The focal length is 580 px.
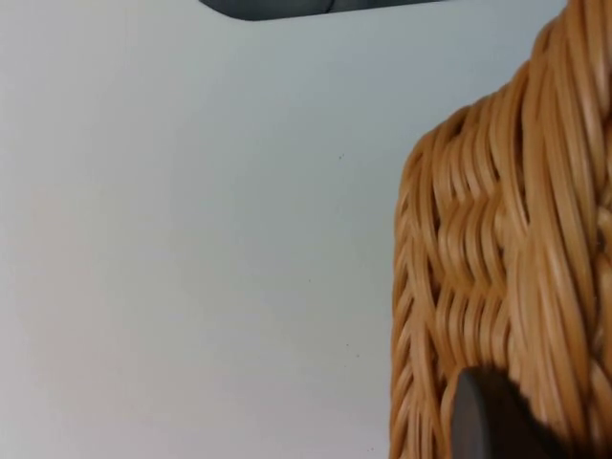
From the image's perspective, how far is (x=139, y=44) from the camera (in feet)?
1.181

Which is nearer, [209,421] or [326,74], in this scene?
[209,421]

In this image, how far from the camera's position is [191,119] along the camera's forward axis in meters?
0.361

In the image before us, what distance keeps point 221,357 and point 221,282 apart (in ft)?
0.141

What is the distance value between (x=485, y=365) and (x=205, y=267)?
254mm

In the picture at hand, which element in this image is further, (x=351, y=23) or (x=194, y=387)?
(x=351, y=23)

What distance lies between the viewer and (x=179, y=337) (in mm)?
334

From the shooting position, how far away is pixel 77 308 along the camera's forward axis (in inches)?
12.70

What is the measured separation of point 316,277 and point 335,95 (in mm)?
124

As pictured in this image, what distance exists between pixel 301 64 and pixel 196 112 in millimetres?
79

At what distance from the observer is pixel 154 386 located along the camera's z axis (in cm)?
32.5

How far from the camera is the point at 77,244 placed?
1.078 feet

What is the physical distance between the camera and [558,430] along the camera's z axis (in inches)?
3.47

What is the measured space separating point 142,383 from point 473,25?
33.3 cm

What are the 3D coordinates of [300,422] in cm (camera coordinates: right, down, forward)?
(-0.5, 10.6, 34.3)

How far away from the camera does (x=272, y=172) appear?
14.44 inches

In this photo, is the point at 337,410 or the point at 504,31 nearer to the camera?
the point at 337,410

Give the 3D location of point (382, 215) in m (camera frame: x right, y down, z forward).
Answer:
(0.047, -0.016, 0.381)

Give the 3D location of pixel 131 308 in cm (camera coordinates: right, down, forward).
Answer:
(-10.0, 3.8, 33.0)

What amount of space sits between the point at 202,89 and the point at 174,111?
23 mm

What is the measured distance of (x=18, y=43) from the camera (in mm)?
340
